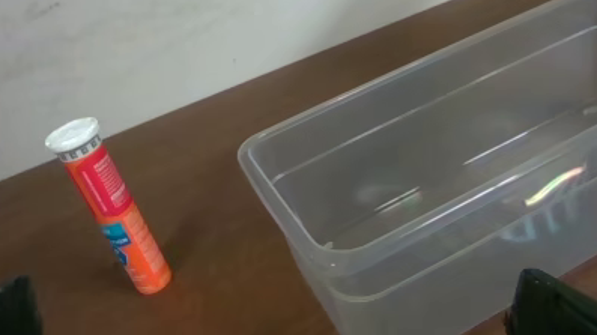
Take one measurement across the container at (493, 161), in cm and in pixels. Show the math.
True size ≈ 15.5 cm
Edges: (466, 39), (589, 256)
Apparent size = √((589 - 466)² + (256 - 39)²) = 249 px
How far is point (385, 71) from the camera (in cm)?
56.2
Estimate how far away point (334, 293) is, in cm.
21.1
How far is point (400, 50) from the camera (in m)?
0.599
